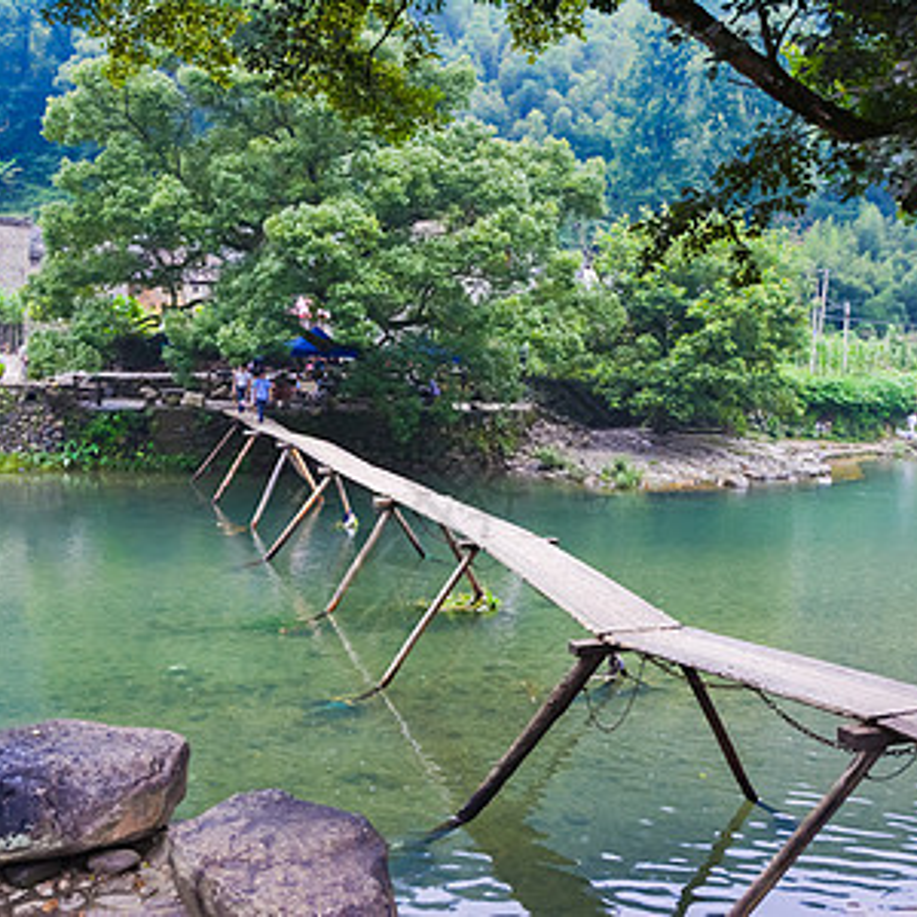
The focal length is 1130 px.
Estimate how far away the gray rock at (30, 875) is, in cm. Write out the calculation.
Endpoints: (2, 876), (65, 868)
Actual span ≈ 29.1 cm
Span in the image = √((65 − 2)² + (876 − 868)²) = 64 px
Distance from the camera = focal length × actual span ÷ span in the image = 1130 × 29.1 ÷ 64 = 513.8 cm
